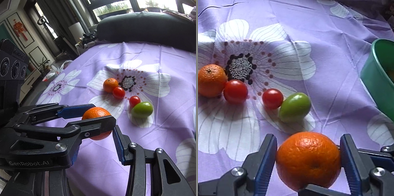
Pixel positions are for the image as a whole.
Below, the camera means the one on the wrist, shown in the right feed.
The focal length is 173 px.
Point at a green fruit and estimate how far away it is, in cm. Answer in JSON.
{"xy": [295, 107], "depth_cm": 20.5}
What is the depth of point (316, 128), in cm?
22.7
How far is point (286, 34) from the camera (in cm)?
28.2
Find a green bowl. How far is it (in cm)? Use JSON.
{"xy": [383, 86], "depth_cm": 22.9}
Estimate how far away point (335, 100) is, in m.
0.245
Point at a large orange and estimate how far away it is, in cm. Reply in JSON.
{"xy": [308, 159], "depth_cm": 9.8}
